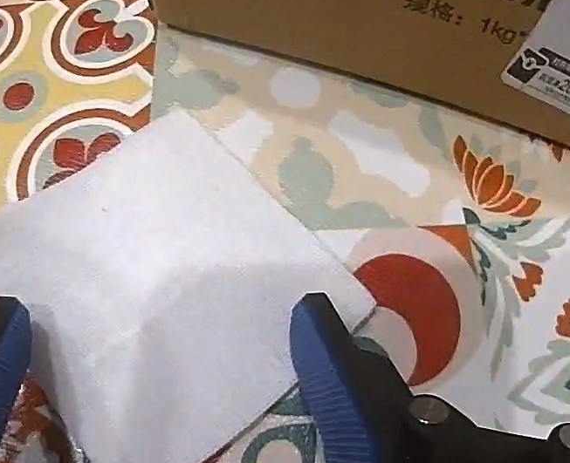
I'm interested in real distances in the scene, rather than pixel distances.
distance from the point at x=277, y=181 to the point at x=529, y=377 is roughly 0.09 meters
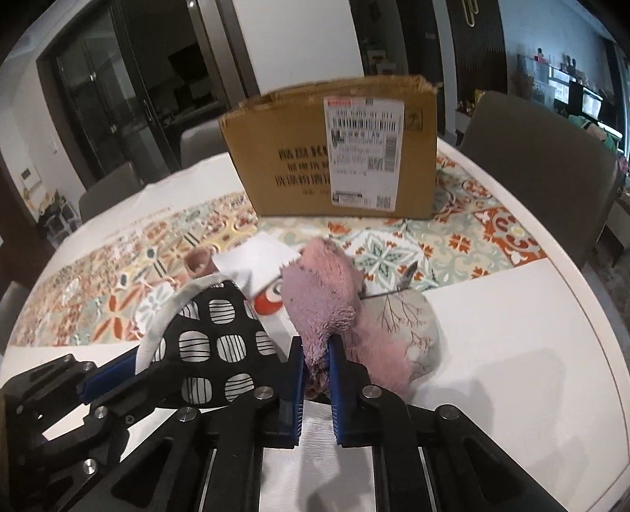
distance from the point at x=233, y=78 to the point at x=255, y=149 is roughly 1.39 meters
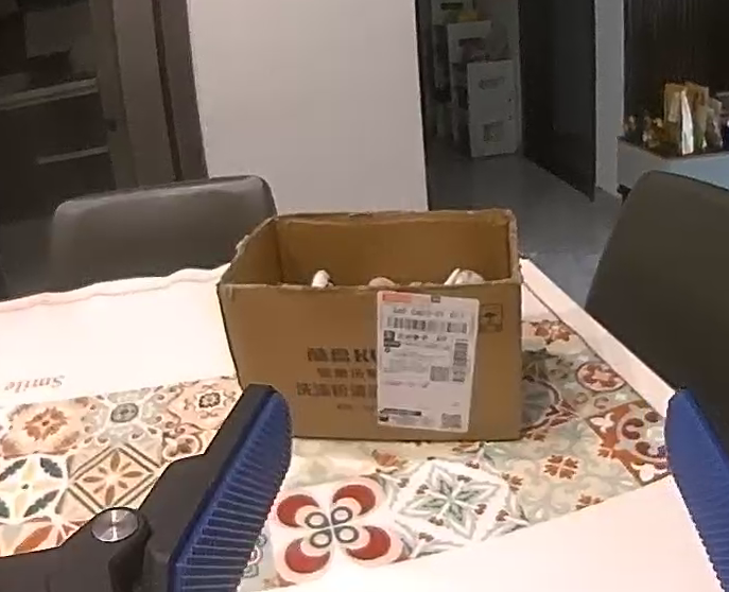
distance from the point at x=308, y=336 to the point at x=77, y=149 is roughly 3.33 meters
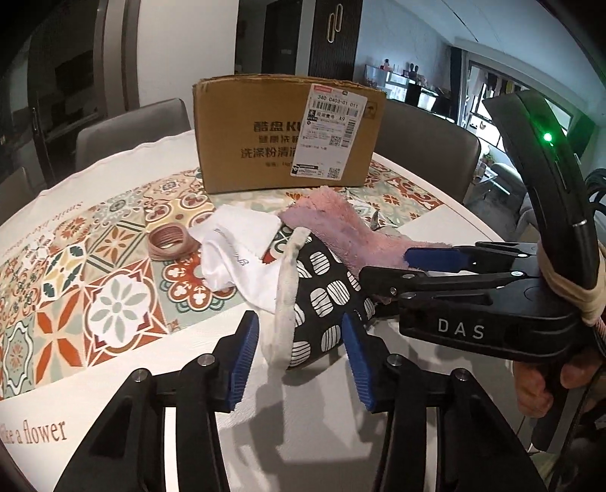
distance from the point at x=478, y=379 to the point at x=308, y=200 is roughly 0.23 meters
